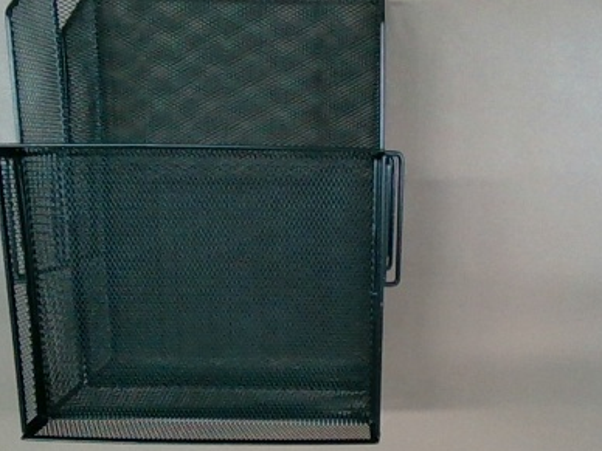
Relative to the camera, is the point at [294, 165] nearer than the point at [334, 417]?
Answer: No.
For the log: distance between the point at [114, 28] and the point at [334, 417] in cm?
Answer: 37.1
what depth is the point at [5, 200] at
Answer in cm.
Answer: 42.0
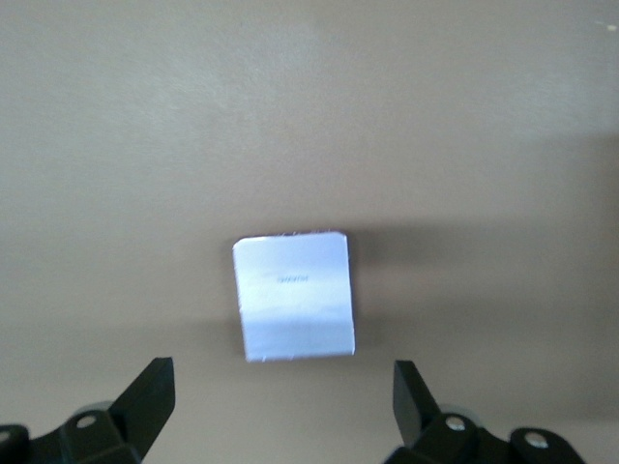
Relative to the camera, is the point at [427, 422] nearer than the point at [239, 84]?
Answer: Yes.
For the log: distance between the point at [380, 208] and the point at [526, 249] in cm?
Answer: 11.0
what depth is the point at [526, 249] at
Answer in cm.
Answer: 26.4
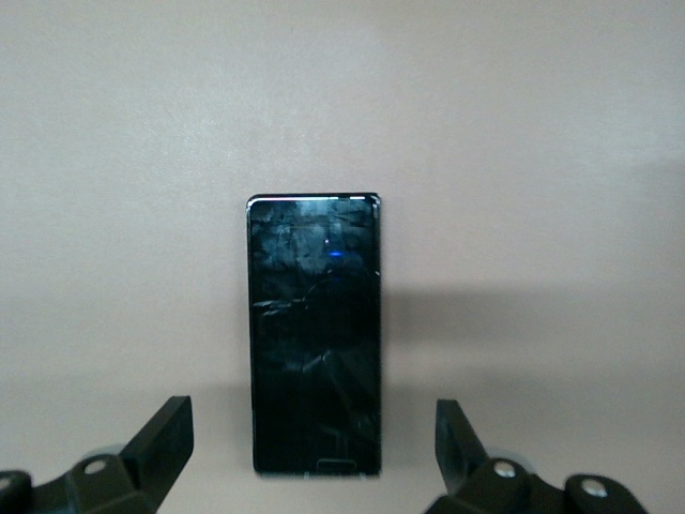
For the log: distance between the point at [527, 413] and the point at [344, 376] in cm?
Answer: 11.3
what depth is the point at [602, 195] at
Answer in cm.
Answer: 23.5
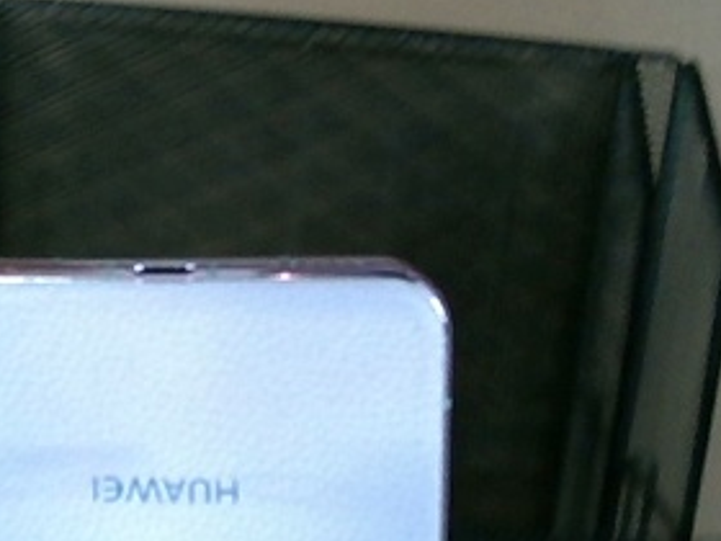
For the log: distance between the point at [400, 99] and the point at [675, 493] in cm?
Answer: 16.8
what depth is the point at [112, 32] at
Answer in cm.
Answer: 36.6
